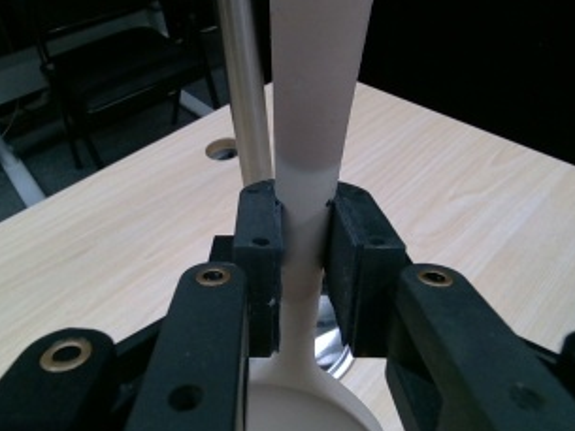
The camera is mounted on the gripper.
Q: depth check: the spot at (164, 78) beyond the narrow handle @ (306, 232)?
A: yes
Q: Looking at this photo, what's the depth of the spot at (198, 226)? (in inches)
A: 17.2 in
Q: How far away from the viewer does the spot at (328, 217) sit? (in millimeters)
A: 100 mm
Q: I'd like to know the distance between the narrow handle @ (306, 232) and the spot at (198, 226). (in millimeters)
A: 352 mm
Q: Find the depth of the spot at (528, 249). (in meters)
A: 0.391 m
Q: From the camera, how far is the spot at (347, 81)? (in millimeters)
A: 77 mm
